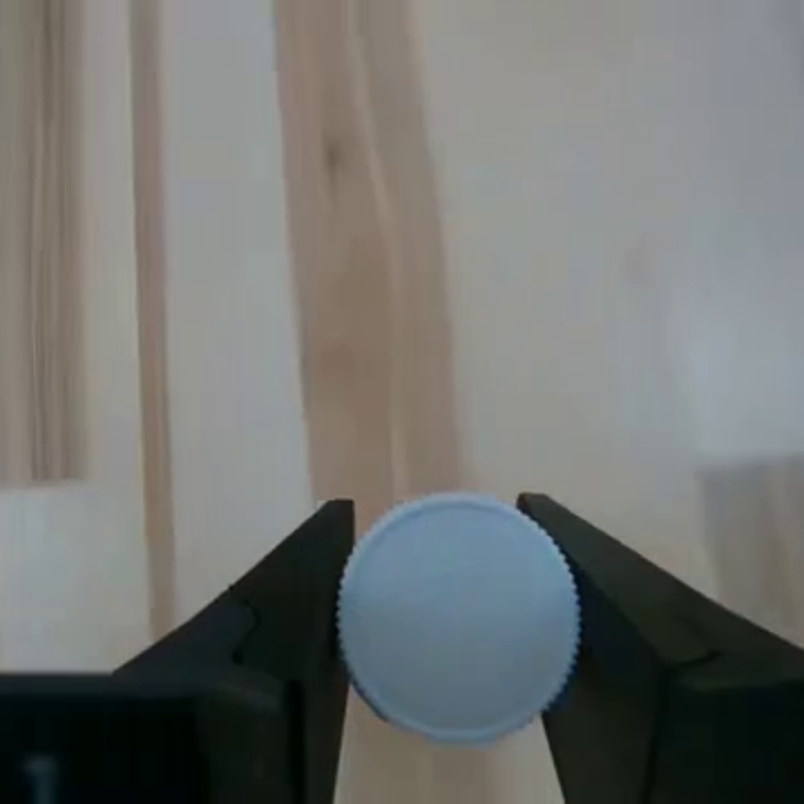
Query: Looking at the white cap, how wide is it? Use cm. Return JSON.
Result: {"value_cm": 2.6}
